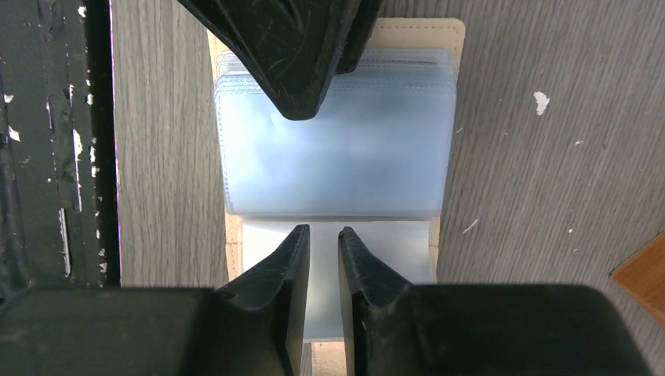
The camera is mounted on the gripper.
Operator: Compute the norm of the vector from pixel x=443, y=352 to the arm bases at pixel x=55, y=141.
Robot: 0.192m.
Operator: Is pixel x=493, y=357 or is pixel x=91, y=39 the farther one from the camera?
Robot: Pixel x=91, y=39.
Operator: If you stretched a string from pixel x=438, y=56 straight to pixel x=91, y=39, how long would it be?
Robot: 0.148m.
